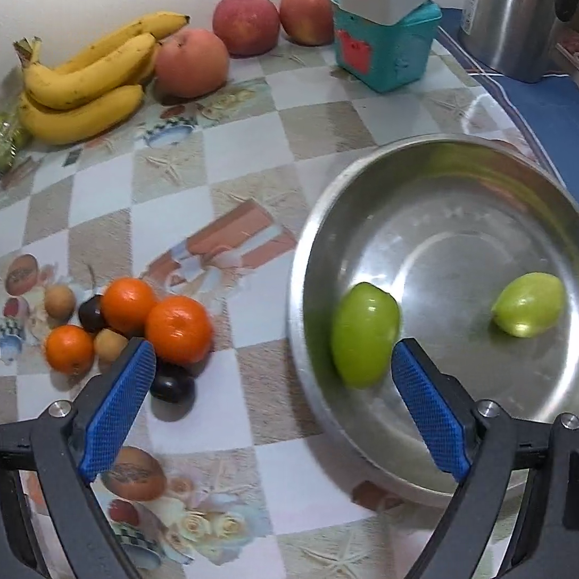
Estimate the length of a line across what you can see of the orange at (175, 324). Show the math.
True span: about 4.0 cm
Endpoints: (161, 301), (198, 361)
Span in the image = sqrt((198 - 161)^2 + (361 - 301)^2) = 70 px
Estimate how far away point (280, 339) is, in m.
0.192
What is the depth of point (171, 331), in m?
0.170
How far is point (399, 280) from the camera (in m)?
0.195
